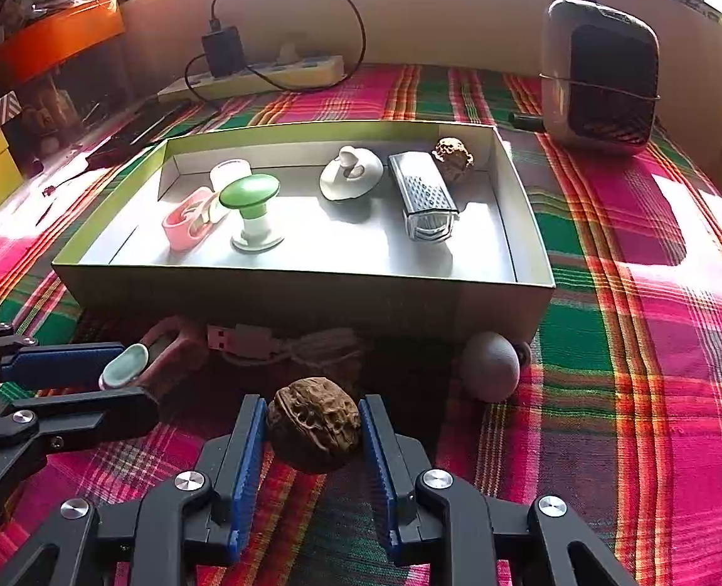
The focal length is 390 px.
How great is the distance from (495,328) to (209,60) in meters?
0.492

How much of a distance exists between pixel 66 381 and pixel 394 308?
5.52 inches

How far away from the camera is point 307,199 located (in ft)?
0.775

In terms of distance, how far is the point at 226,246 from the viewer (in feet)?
0.691

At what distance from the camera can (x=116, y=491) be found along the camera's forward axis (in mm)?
115

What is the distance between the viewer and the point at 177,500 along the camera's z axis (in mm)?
65

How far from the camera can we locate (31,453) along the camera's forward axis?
0.073 meters

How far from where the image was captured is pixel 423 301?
0.143m

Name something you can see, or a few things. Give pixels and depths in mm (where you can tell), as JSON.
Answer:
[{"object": "grey egg-shaped ball", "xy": [490, 367], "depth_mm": 128}, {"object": "small heater", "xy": [599, 79], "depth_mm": 231}, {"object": "open box", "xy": [298, 289], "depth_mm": 146}, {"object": "power strip", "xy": [261, 76], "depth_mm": 411}, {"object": "pink USB cable", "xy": [273, 345]}, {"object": "brown walnut", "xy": [314, 433], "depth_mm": 102}]

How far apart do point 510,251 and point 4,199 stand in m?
0.591

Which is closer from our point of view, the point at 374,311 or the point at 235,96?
the point at 374,311

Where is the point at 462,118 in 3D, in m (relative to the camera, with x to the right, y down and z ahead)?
(0.099, -0.162, 0.326)

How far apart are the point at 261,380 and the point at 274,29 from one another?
54.1 centimetres

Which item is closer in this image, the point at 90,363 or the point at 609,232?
the point at 90,363

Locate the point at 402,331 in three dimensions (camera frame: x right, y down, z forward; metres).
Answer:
(0.017, 0.015, 0.156)

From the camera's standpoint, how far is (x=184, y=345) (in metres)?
0.142

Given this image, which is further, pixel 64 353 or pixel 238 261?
pixel 238 261

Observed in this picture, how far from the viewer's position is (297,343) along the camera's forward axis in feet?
0.496
